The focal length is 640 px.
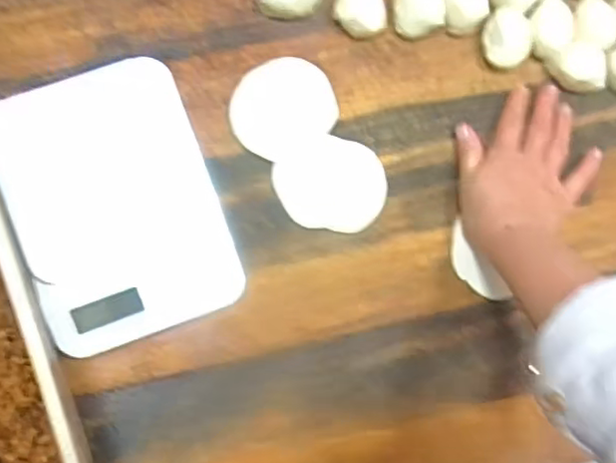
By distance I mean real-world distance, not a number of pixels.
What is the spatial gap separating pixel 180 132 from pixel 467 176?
0.769 ft

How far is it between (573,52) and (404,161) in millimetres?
175

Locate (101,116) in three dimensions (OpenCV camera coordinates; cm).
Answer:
(-15.8, -8.8, 48.7)

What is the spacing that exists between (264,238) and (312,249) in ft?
0.134

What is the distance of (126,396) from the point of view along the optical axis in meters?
0.492

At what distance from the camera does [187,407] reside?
19.69 inches

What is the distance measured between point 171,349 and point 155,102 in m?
0.195

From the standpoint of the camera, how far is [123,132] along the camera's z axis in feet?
1.608

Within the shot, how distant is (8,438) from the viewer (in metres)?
0.444

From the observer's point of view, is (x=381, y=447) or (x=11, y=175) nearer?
(x=11, y=175)

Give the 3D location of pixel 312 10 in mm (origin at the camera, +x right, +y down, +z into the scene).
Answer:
(4, -185, 535)

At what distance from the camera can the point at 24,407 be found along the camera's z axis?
44.1cm

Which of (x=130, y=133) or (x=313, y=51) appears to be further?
(x=313, y=51)

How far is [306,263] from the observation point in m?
0.528

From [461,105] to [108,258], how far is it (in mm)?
321

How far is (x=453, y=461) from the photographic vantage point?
1.730 ft

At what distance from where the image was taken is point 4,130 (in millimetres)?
469

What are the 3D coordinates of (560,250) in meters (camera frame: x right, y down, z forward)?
(0.175, 0.013, 0.441)

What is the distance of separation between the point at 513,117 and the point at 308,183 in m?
0.183

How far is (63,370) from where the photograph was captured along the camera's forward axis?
18.84 inches
